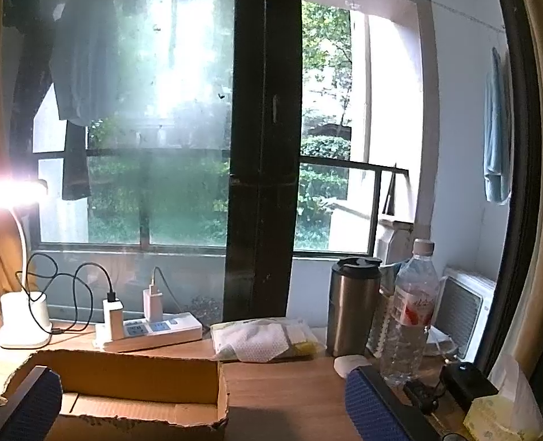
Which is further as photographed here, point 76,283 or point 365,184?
point 365,184

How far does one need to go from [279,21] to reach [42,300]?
72.8cm

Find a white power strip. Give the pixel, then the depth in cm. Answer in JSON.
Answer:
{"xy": [151, 332], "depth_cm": 56.3}

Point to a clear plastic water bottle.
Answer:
(411, 315)

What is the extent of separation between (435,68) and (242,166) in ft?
6.764

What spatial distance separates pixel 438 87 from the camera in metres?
2.108

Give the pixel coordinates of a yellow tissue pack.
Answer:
(500, 418)

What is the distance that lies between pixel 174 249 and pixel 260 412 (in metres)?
0.426

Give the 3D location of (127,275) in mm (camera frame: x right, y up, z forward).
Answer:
(-317, -118, 725)

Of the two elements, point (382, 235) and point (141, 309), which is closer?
point (141, 309)

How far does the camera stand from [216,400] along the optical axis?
0.421 meters

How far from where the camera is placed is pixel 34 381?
7.7 cm

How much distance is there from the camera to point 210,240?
75.6 cm

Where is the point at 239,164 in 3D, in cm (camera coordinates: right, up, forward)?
(-6.5, 11.6, 72.4)

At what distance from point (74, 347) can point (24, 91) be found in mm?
555

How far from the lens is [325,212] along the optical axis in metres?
2.582

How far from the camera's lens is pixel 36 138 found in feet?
2.041

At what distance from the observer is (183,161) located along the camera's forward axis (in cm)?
71.3

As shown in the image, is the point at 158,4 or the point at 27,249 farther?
the point at 158,4

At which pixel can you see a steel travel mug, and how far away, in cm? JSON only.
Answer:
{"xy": [351, 307], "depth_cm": 56.5}

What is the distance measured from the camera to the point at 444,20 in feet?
6.688
